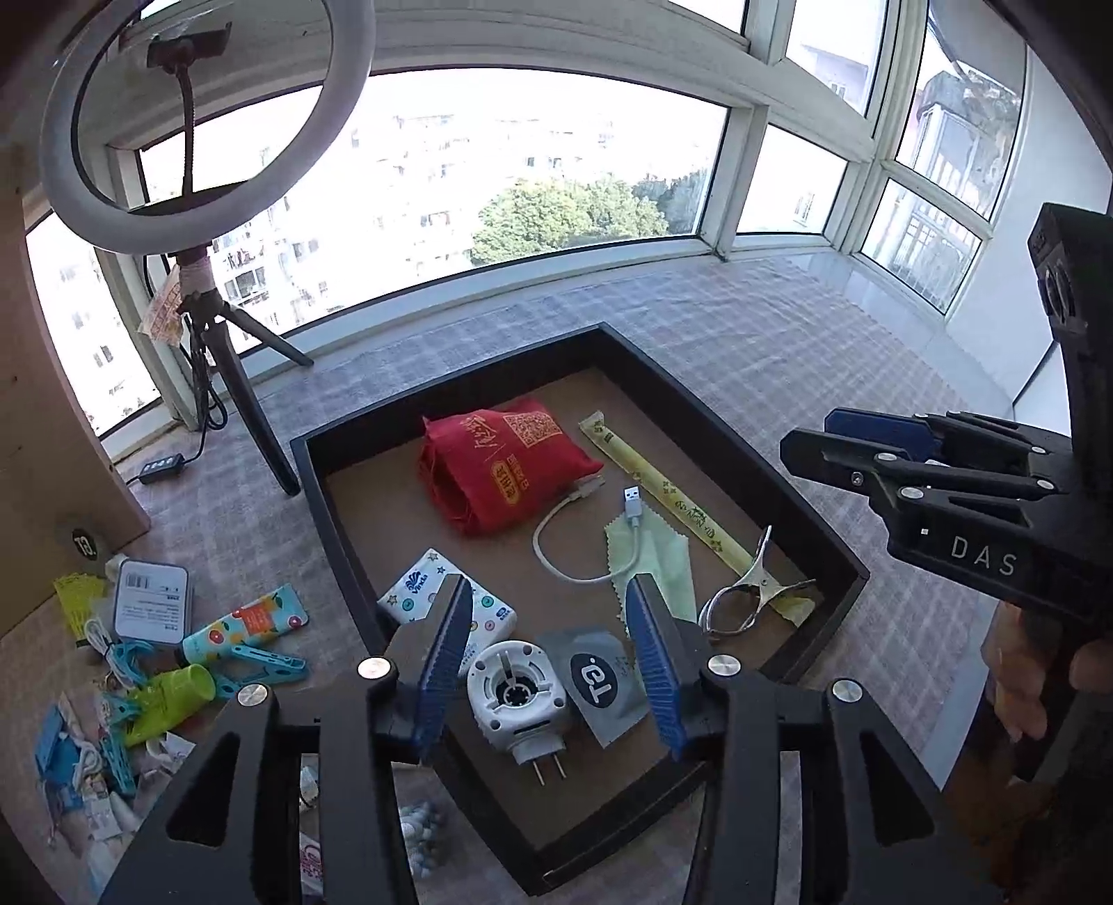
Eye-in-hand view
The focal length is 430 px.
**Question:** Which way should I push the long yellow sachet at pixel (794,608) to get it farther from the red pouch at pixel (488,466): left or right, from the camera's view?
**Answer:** Right

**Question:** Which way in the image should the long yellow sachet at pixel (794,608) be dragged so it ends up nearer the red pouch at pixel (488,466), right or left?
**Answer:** Left

